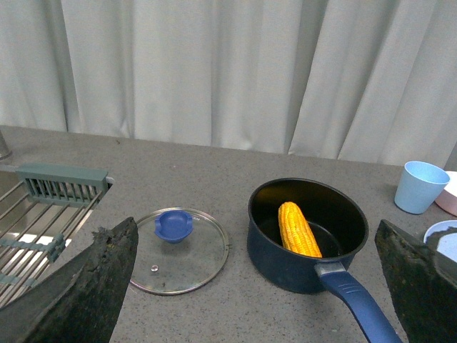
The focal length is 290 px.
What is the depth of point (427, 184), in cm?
51.4
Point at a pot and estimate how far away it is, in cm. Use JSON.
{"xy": [285, 268], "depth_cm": 37.0}
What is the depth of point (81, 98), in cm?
70.4
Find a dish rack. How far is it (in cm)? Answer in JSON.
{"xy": [43, 214], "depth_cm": 60.4}
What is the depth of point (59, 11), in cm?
61.7
